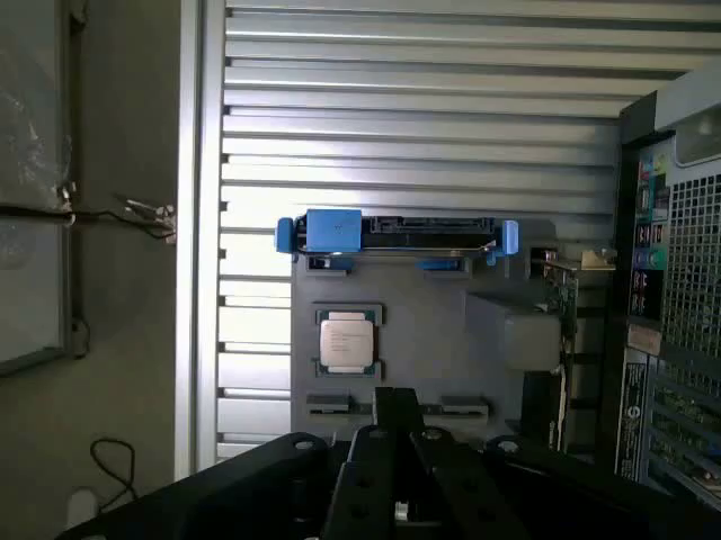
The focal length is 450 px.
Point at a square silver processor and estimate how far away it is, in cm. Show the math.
Pixel: (346, 332)
Edge pixels: (346, 313), (346, 372)
Span in the image = 372 - 313 = 59 px
True span ≈ 4.9 cm
Distance = focal length × true span / span in the image = 450 × 4.9 / 59 = 37.4 cm
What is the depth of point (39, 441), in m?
1.285
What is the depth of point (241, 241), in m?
0.377
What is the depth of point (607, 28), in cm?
36.2
